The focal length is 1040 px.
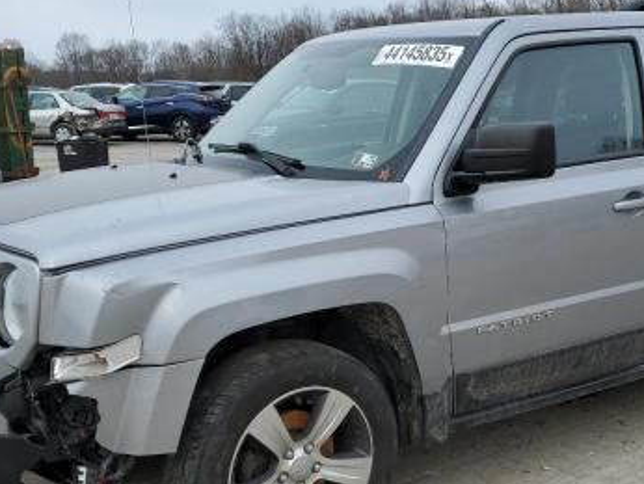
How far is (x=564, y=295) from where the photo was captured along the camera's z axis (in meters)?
4.18

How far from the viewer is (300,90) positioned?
471 cm

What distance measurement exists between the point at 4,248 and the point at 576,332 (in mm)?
2275

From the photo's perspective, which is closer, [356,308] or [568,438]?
[356,308]

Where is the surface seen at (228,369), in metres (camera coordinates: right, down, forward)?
(-0.31, 0.42, 3.39)

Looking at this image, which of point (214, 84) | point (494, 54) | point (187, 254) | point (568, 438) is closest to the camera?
point (187, 254)

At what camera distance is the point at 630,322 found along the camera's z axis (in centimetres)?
446

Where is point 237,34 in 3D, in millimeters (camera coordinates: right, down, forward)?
(-4487, -11030, 56737)

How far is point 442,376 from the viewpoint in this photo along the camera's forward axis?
3.87 meters

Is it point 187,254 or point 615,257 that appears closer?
point 187,254

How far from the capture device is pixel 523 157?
365 centimetres

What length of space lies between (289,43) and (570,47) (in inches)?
1900

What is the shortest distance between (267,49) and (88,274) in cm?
5005

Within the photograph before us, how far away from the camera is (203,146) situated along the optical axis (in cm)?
481

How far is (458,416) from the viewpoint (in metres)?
4.00

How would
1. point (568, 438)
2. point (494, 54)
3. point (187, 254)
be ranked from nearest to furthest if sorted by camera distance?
1. point (187, 254)
2. point (494, 54)
3. point (568, 438)

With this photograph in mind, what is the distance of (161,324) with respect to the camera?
125 inches

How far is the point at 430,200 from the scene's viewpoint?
3804 mm

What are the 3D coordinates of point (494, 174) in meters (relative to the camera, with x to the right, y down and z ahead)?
(0.62, -0.24, 3.73)

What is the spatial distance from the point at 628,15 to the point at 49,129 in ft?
87.7

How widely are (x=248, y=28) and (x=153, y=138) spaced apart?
89.3 ft

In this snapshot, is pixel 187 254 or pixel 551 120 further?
pixel 551 120

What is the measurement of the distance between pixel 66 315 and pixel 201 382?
0.51 metres
